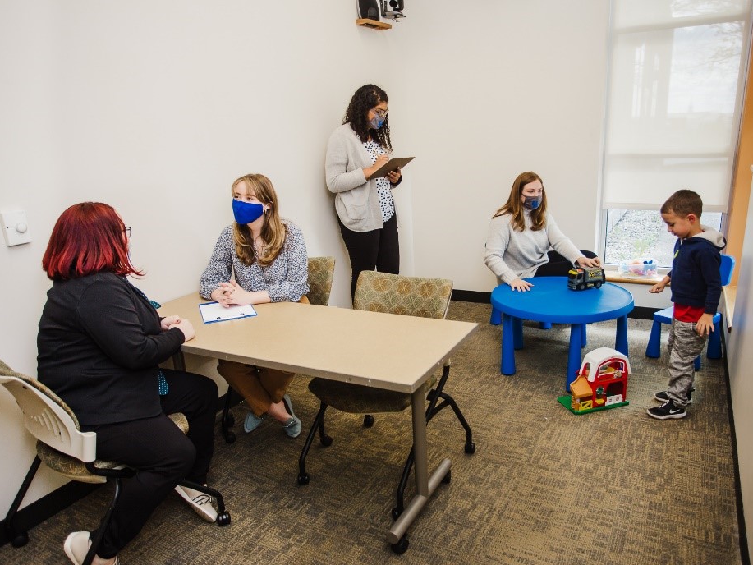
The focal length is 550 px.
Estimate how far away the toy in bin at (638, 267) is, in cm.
434.0
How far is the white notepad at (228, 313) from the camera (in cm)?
247.5
